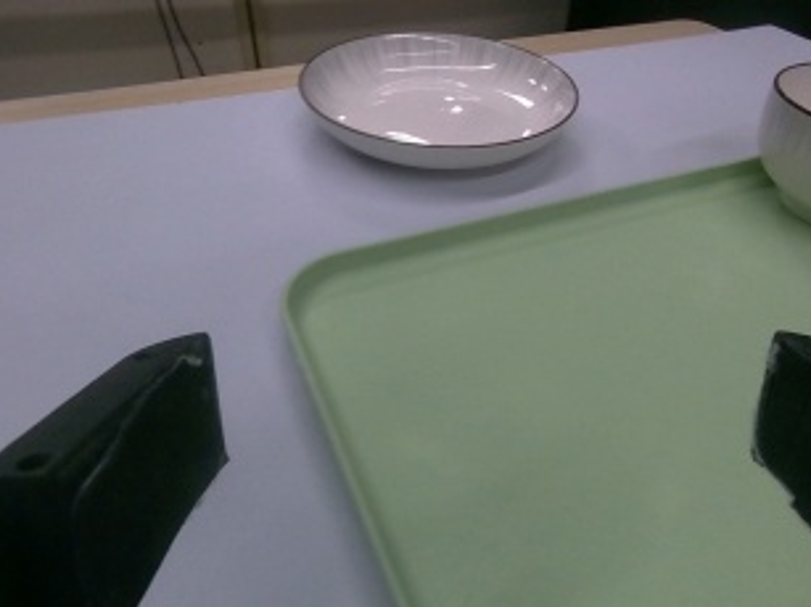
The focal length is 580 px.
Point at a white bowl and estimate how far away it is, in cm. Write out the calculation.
Position in the image: (434, 98)
Opposite edges: (307, 101), (577, 101)
Size in the image = 577 - 307 = 270 px
Actual size ≈ 17.3 cm
Distance = focal length × actual size / size in the image = 580 × 17.3 / 270 = 37.2 cm
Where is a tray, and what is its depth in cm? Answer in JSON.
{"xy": [532, 344], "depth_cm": 24.4}
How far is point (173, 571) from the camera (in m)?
0.173
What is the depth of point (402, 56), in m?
0.430
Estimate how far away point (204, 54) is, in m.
1.362
